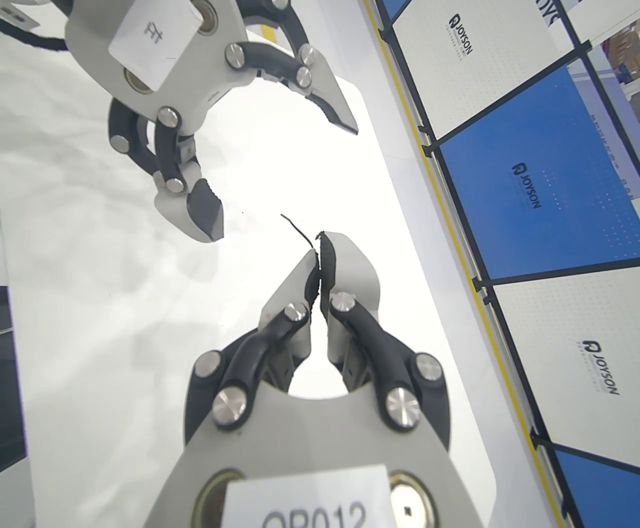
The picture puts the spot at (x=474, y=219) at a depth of 2.07 meters.
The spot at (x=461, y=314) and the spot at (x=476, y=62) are 2.09 meters apart.
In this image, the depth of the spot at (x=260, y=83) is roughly 0.38 meters.
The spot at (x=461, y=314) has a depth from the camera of 1.79 meters.
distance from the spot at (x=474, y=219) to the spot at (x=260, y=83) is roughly 2.26 meters
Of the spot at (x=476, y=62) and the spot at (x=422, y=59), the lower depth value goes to the spot at (x=476, y=62).
